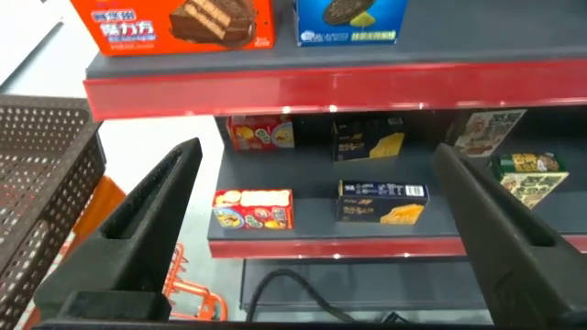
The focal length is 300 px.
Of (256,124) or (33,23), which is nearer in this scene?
(256,124)

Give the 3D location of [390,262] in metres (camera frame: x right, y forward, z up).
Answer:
(0.313, 0.961, -0.313)

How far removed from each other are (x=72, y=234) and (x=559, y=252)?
42.7cm

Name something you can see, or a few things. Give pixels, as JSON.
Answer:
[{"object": "dark mesh cart", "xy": [41, 183]}]

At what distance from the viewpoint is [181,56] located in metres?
0.28

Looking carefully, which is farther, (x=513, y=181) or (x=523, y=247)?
(x=513, y=181)

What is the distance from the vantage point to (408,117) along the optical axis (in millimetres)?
696

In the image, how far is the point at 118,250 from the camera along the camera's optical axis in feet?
0.25

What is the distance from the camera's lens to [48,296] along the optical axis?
0.07m

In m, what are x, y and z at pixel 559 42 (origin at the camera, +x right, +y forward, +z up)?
(0.245, 0.276, 0.111)

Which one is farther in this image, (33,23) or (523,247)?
(33,23)

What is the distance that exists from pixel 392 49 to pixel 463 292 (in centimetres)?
90.0

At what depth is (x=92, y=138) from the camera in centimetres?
32.2

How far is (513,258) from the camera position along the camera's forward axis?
78 millimetres

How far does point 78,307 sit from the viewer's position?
0.06 m

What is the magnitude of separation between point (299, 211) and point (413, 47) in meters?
0.45

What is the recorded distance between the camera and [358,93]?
10.73 inches
